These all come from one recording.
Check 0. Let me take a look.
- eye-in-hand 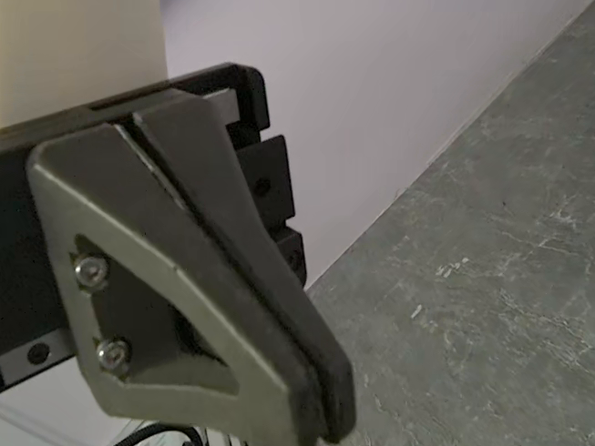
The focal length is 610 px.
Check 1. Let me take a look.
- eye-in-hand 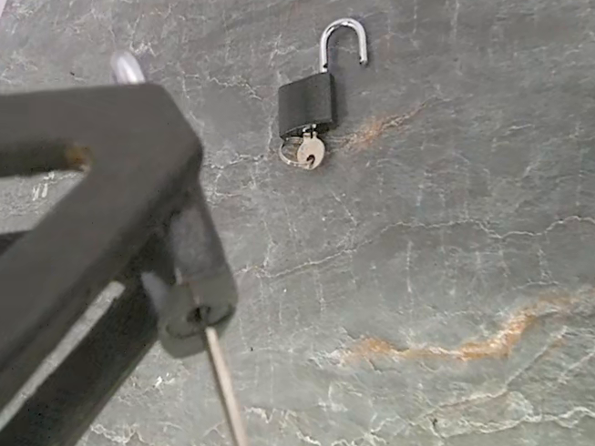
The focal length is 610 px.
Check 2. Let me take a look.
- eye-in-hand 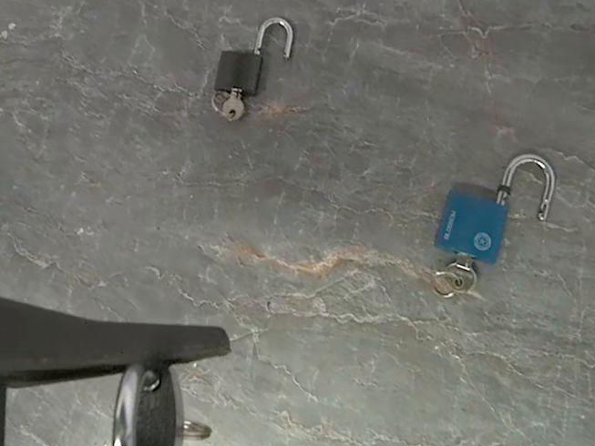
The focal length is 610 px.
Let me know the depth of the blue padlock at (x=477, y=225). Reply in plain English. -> Approximately 38.8 cm.
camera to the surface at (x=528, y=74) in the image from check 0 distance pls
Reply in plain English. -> It's roughly 74.4 cm from the lens.
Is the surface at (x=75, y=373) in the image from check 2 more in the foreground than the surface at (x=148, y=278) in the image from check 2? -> yes
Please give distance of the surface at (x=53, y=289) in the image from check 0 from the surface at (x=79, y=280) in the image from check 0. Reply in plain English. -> Around 2.6 cm.
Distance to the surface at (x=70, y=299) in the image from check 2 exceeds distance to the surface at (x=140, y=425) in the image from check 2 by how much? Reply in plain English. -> 29.8 cm, approximately.
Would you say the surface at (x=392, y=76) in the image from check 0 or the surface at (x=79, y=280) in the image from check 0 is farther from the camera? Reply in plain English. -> The surface at (x=392, y=76) in the image from check 0 sits farther back.
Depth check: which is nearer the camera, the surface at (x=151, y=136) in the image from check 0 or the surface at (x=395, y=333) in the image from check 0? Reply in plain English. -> The surface at (x=151, y=136) in the image from check 0, it seems.
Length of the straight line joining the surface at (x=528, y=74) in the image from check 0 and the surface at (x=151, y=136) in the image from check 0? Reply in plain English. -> The distance is about 69.8 cm.
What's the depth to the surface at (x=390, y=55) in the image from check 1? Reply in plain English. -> It's 31.6 cm away.
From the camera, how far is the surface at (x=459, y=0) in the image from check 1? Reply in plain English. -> Somewhere near 30.3 cm.
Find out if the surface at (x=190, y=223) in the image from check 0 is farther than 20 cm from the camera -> no
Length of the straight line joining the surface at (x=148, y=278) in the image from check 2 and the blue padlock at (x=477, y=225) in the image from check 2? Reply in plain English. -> Approximately 23.1 cm.
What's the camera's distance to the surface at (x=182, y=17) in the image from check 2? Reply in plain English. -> Its depth is about 47.9 cm.
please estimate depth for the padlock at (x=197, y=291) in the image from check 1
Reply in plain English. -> Approximately 9.6 cm.
